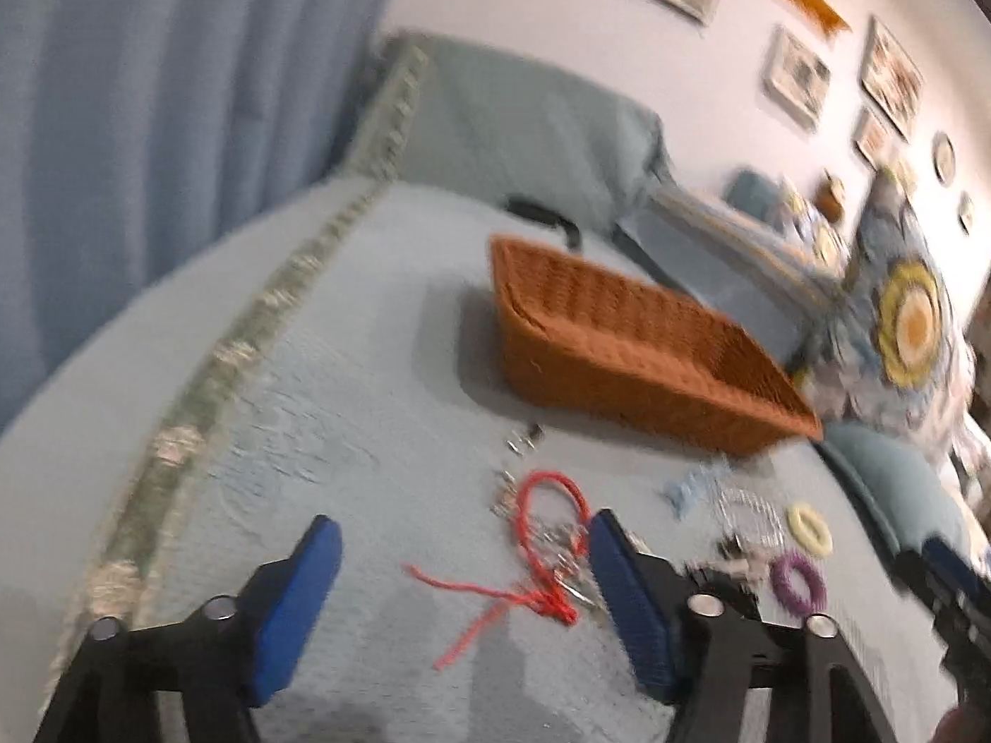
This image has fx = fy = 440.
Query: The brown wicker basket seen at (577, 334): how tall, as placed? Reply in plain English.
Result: In this pose, the height of the brown wicker basket seen at (577, 334) is 0.066 metres.
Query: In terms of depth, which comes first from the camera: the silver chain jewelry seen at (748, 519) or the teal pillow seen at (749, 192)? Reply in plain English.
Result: Comparing how far the silver chain jewelry seen at (748, 519) and the teal pillow seen at (749, 192) are from the camera, the nearer is the silver chain jewelry.
